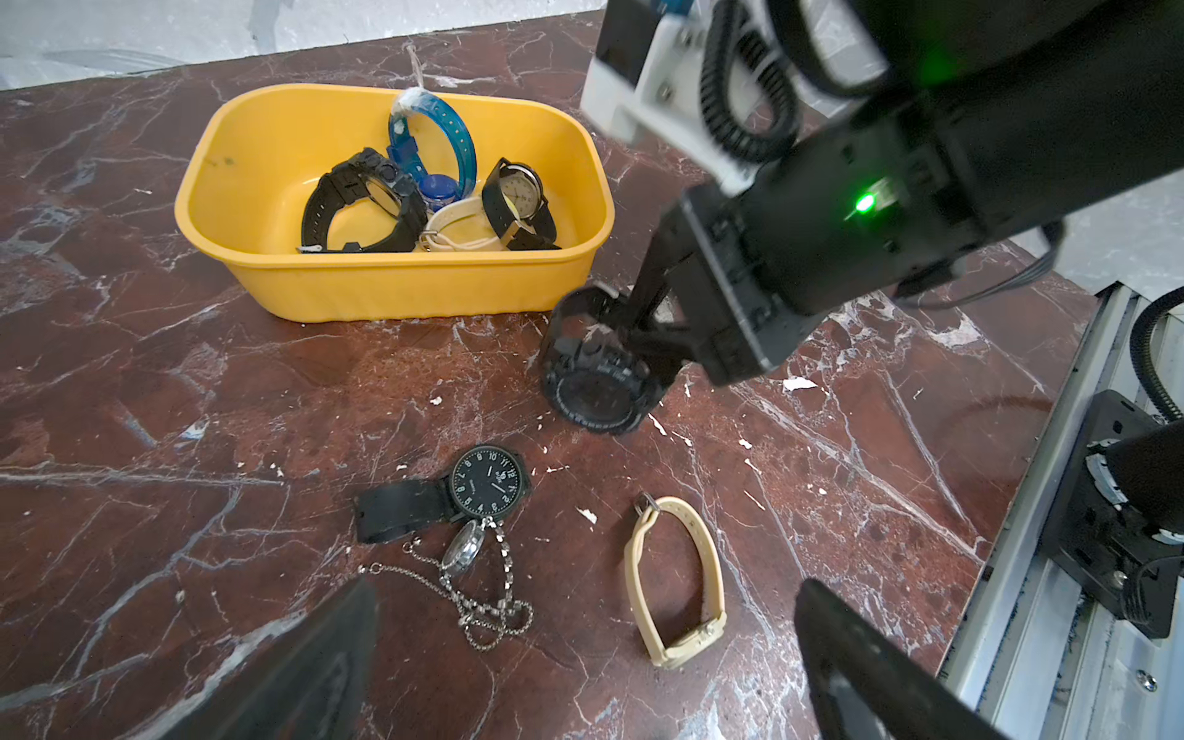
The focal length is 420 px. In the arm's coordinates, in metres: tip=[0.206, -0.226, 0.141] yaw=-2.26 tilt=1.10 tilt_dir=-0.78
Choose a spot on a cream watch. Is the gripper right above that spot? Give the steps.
Cream watch: at (688, 645)
Spot straight below the gripper: (541, 644)
Gap right in the image: about 0.063 m
Gap up in the image: about -0.003 m
Image right, in the arm's axes = (cos(yaw), sin(yaw)) = (cos(-2.26), sin(-2.26)) = (-0.636, -0.772)
Image up, in the arm's axes = (-sin(yaw), cos(yaw)) = (0.772, -0.636)
Move = gap right * image right + gap up * image up = 0.063 * (-0.636, -0.772) + (-0.003) * (0.772, -0.636) = (-0.042, -0.047) m
New position = tip + move = (0.206, -0.226) + (-0.042, -0.047) = (0.164, -0.273) m
Length of the move = sqrt((-0.042)^2 + (-0.047)^2) = 0.063 m
Lined up (within 0.02 m)? 0.063 >= 0.02, so no
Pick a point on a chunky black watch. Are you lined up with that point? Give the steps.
Chunky black watch: at (367, 176)
Spot straight below the gripper: (541, 644)
Gap right in the image: about -0.142 m
Gap up in the image: about 0.256 m
Image right, in the arm's axes = (cos(yaw), sin(yaw)) = (cos(-2.26), sin(-2.26)) = (-0.636, -0.772)
Image up, in the arm's axes = (-sin(yaw), cos(yaw)) = (0.772, -0.636)
Move = gap right * image right + gap up * image up = -0.142 * (-0.636, -0.772) + 0.256 * (0.772, -0.636) = (0.288, -0.053) m
New position = tip + move = (0.206, -0.226) + (0.288, -0.053) = (0.494, -0.279) m
Length of the move = sqrt(0.288^2 + (-0.053)^2) = 0.293 m
Lined up (within 0.02 m)? 0.293 >= 0.02, so no
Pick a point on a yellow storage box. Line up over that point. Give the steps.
Yellow storage box: at (277, 137)
Spot straight below the gripper: (541, 644)
Gap right in the image: about -0.209 m
Gap up in the image: about 0.282 m
Image right, in the arm's axes = (cos(yaw), sin(yaw)) = (cos(-2.26), sin(-2.26)) = (-0.636, -0.772)
Image up, in the arm's axes = (-sin(yaw), cos(yaw)) = (0.772, -0.636)
Move = gap right * image right + gap up * image up = -0.209 * (-0.636, -0.772) + 0.282 * (0.772, -0.636) = (0.351, -0.018) m
New position = tip + move = (0.206, -0.226) + (0.351, -0.018) = (0.557, -0.244) m
Length of the move = sqrt(0.351^2 + (-0.018)^2) = 0.351 m
Already lined up (within 0.02 m)? 0.351 >= 0.02, so no
